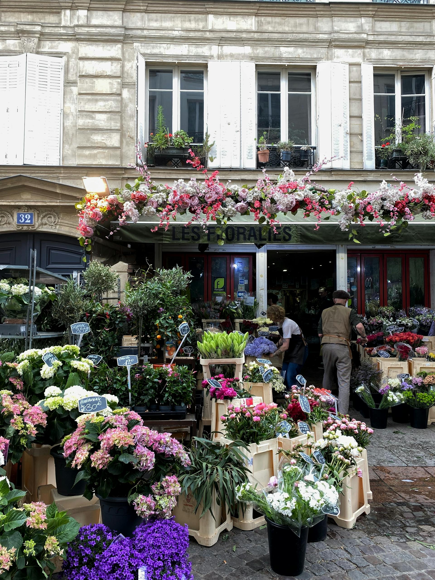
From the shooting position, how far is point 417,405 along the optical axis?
251 inches

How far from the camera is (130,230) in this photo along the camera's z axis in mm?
5539

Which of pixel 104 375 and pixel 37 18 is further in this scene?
pixel 37 18

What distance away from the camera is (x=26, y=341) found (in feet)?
13.1

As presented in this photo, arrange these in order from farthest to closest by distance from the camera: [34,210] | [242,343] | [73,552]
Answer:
[34,210]
[242,343]
[73,552]

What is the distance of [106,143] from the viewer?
9242 millimetres

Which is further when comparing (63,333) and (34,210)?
(34,210)

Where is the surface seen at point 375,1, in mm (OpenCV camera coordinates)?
(3374, -6159, 9742)

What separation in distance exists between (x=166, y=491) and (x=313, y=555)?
4.40 ft

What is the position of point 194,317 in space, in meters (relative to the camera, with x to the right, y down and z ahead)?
(-0.32, 0.38, 6.36)

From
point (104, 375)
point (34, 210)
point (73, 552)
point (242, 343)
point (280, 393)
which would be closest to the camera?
point (73, 552)

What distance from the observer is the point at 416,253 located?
10.8 metres

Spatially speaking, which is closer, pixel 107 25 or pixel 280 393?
pixel 280 393

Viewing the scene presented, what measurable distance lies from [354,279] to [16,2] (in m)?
9.29

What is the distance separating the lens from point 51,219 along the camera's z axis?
29.8 feet

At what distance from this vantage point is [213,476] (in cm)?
328

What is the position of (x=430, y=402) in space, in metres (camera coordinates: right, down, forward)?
(2.95, 1.55, 6.30)

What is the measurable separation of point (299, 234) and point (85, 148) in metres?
5.53

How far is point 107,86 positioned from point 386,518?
896cm

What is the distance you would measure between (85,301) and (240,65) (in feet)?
23.1

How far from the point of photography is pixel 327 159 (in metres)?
9.46

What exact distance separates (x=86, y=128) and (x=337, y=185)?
5297mm

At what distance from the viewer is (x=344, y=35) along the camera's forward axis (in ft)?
31.7
